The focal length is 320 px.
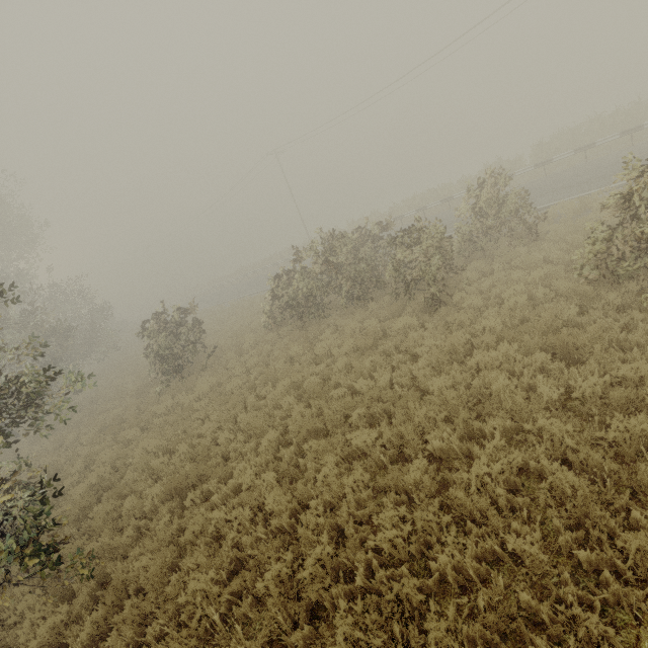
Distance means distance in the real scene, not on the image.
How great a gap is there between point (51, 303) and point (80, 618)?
26.3 meters

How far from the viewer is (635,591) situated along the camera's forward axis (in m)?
3.21

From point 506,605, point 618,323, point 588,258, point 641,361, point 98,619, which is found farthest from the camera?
point 588,258

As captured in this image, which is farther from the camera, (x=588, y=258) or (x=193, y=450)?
(x=193, y=450)

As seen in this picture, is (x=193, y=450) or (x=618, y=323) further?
(x=193, y=450)

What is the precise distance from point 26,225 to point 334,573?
32.4 m

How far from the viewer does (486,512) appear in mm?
4578

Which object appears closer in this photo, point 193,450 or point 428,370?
point 428,370

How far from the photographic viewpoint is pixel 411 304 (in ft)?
36.5

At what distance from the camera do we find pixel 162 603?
17.5 ft

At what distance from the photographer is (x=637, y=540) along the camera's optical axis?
3266mm

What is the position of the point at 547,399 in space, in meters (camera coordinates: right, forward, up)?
(3.85, 5.59, -1.30)

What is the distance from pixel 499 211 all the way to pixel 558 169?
44.9 ft

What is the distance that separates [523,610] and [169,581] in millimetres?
5703

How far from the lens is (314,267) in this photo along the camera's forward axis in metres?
13.5

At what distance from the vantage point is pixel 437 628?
329 centimetres

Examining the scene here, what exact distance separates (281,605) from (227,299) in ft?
104

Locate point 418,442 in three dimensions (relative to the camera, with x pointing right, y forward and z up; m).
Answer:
(1.76, 6.03, -2.21)

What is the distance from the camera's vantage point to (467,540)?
13.5 feet

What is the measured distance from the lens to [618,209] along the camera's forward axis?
25.5 feet

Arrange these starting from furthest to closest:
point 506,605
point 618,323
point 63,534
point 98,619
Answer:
point 63,534 > point 618,323 > point 98,619 > point 506,605
